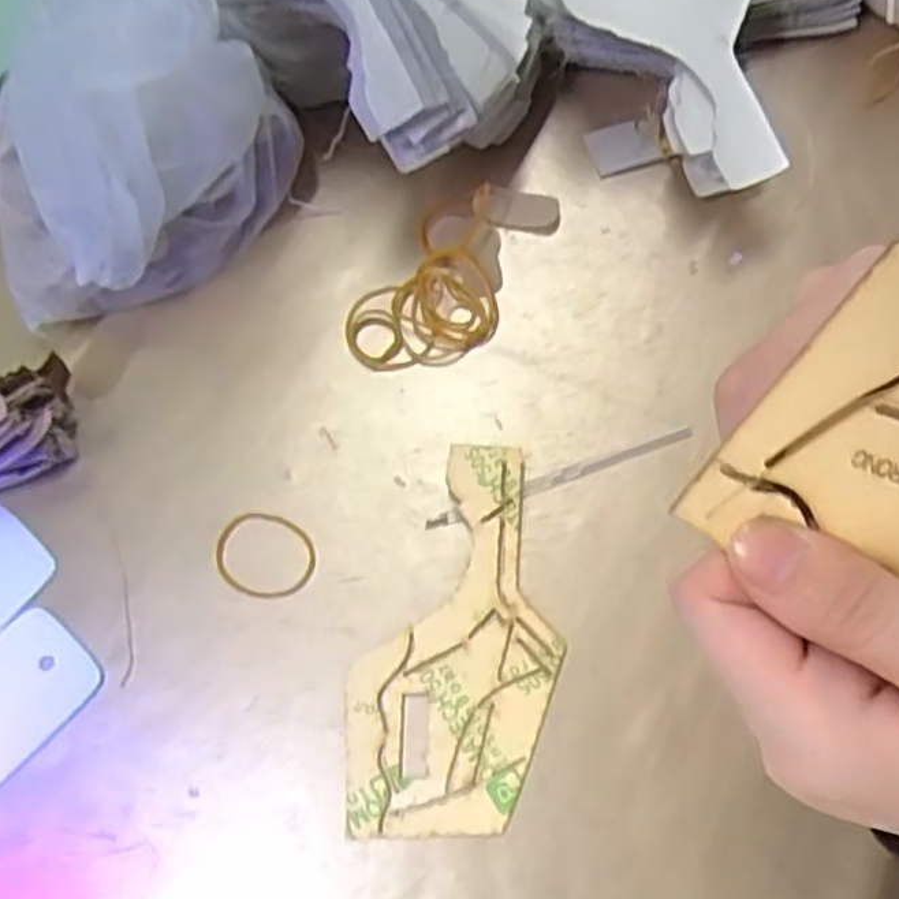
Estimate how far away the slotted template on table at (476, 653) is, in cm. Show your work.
Edges: (519, 450), (395, 838)
True size ≈ 17.2 cm
Apparent size = √((519 - 395)² + (838 - 450)²) = 407 px
Focal length ≈ 840 px
Depth = focal length · true size / apparent size = 840 · 17.2 / 407 = 35.5 cm
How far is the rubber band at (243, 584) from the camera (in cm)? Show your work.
Edges: (214, 556), (318, 556)
True size ≈ 4.6 cm
Apparent size = 318 - 214 = 104 px
Depth = focal length · true size / apparent size = 840 · 4.6 / 104 = 37.2 cm
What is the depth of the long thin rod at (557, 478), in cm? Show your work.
Edges: (426, 524), (691, 432)
True size ≈ 12.7 cm
Apparent size = √((691 - 426)² + (524 - 432)²) = 281 px
Depth = focal length · true size / apparent size = 840 · 12.7 / 281 = 38.0 cm
